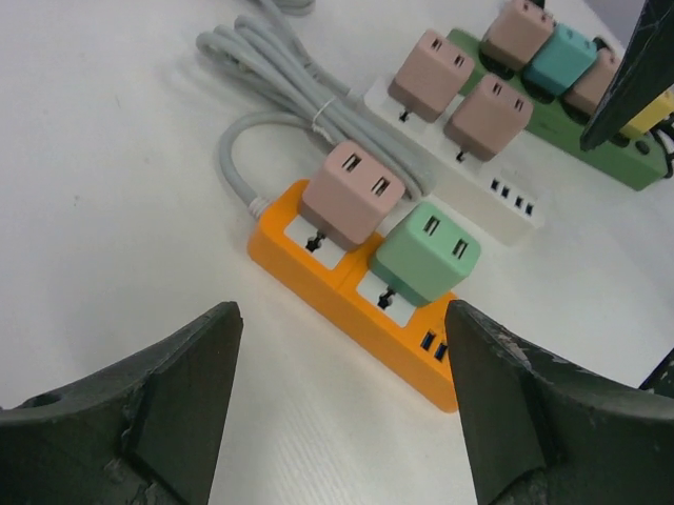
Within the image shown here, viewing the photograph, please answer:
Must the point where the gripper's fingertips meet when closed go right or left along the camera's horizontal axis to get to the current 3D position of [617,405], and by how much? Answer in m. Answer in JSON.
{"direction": "right", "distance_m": 0.040}

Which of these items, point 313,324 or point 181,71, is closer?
point 313,324

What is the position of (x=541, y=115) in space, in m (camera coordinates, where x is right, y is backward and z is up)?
(0.184, -0.403, 0.123)

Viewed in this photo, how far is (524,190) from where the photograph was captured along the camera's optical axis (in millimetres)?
331

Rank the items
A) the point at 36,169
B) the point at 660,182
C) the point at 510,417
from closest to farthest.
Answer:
the point at 510,417 → the point at 36,169 → the point at 660,182

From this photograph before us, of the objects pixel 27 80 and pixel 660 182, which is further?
pixel 660 182

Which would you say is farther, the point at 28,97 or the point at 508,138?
the point at 508,138

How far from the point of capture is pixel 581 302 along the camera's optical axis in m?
0.347

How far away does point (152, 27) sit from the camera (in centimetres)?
31.1

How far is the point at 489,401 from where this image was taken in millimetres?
104

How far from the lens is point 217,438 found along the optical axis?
12.5cm

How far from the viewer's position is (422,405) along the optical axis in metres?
0.260

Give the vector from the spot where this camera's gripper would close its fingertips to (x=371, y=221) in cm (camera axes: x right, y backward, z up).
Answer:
(1.5, -7.4, 3.4)

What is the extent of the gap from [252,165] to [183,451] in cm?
21.7

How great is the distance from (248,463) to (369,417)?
0.068m

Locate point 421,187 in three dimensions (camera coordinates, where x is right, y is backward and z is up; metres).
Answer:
(0.055, -0.296, 0.042)

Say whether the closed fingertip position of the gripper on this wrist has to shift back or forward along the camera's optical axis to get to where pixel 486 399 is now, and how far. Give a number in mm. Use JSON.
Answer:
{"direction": "back", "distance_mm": 43}

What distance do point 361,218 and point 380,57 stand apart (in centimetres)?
22.3

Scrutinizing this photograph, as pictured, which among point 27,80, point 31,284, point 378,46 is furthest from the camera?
point 378,46

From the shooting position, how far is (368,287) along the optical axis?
0.245 m

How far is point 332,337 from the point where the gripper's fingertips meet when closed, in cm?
11.4

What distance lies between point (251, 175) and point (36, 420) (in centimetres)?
24.1

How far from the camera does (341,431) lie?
23.7 centimetres

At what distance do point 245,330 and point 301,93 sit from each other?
15.3 centimetres

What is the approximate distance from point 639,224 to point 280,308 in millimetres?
365

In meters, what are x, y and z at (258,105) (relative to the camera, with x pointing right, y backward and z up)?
(-0.054, -0.315, 0.101)

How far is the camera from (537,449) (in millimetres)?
78
